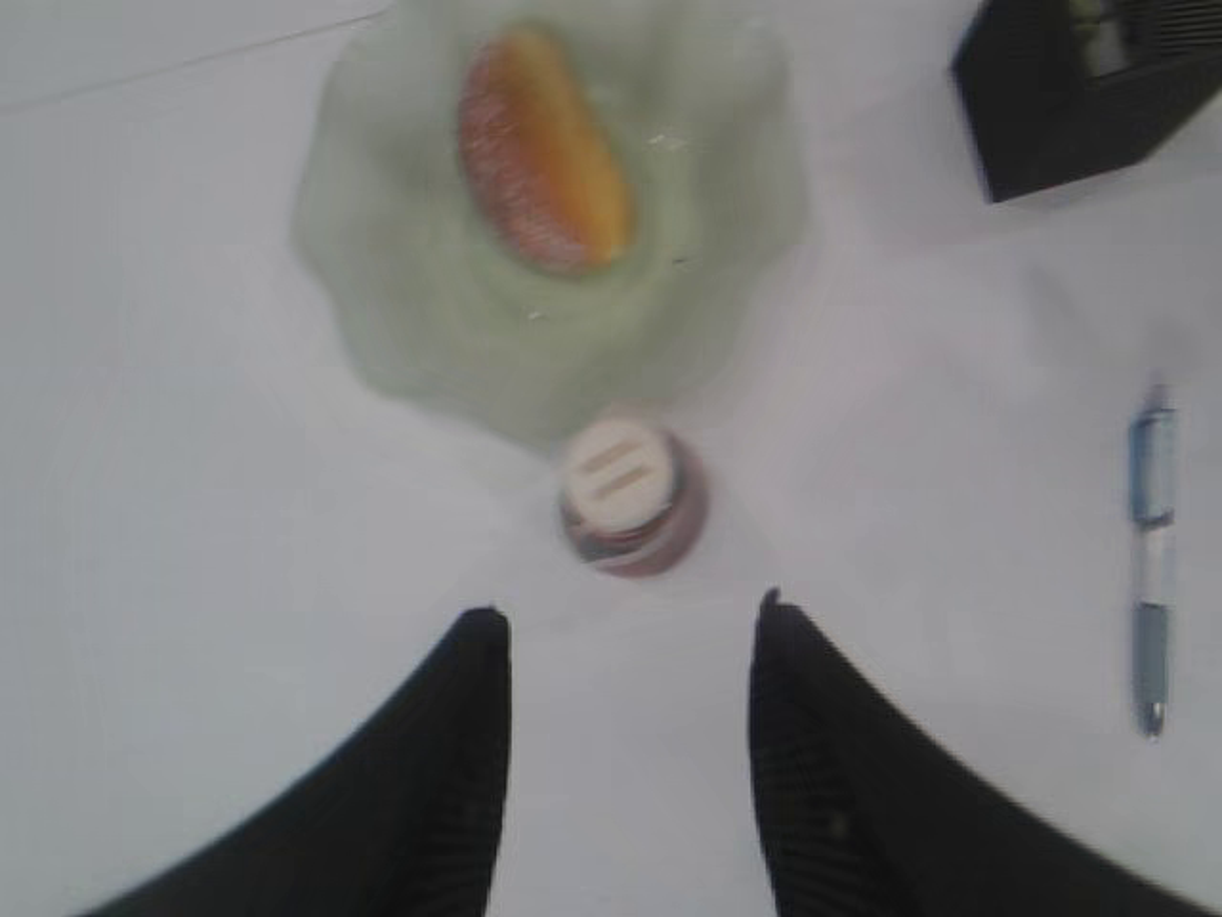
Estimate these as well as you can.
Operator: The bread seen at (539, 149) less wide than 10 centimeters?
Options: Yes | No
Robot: Yes
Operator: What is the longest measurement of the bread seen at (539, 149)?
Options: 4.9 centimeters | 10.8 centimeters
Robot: 10.8 centimeters
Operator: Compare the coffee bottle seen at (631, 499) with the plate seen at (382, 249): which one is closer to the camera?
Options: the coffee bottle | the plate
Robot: the coffee bottle
